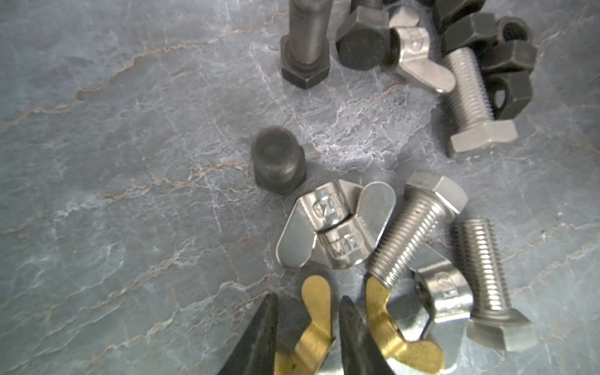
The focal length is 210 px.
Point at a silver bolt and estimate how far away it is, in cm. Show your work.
Position in the image: (438, 199)
Opposite edges: (370, 273), (448, 178)
Size in the image = sqrt((448 - 370)^2 + (273 - 178)^2) = 123 px
True size: about 5.0 cm
Depth = focal length * true size / size in the image = 210 * 5.0 / 123 = 8.5 cm
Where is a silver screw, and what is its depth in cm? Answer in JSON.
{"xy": [482, 134], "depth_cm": 9.3}
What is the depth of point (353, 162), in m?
0.109
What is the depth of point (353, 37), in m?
0.094
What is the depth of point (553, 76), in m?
0.124
